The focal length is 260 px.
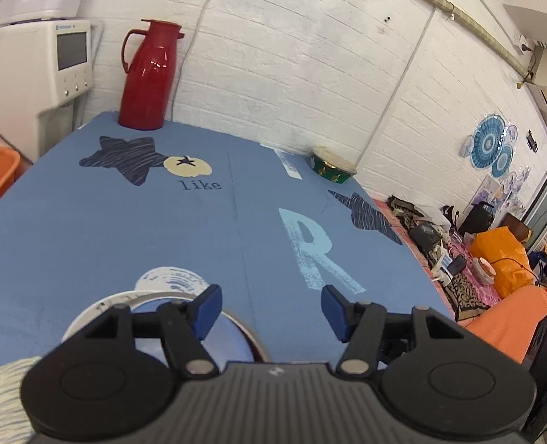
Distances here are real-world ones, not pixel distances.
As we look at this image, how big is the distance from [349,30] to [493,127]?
0.919 metres

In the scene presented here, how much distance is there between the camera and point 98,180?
381mm

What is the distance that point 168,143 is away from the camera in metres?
0.589

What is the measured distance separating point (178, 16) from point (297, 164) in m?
0.582

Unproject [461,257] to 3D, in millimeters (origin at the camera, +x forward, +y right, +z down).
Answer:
(716, 630, 117)

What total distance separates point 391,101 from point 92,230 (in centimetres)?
93.9

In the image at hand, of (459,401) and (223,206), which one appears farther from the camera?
(223,206)

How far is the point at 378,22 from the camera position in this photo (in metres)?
0.616

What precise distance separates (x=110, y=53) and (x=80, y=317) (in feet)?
2.474

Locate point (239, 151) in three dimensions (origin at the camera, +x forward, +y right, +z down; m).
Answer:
(0.699, -0.092, -0.191)

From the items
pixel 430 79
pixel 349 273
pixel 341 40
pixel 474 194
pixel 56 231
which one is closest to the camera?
pixel 56 231

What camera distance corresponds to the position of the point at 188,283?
30.4 cm

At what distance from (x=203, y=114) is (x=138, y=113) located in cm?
21.3

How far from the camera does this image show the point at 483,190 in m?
1.158

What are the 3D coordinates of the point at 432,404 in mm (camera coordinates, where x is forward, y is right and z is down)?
(40, 35, 40)

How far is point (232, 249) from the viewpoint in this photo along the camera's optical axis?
38.2 cm

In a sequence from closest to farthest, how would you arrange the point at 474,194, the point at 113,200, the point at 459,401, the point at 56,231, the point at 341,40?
the point at 459,401
the point at 56,231
the point at 113,200
the point at 341,40
the point at 474,194

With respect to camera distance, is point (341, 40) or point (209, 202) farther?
point (341, 40)

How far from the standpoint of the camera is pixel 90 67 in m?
0.524

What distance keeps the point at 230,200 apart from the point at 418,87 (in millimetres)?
813

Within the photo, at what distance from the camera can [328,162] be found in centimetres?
75.4

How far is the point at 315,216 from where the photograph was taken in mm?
559

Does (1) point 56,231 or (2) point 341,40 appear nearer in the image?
(1) point 56,231
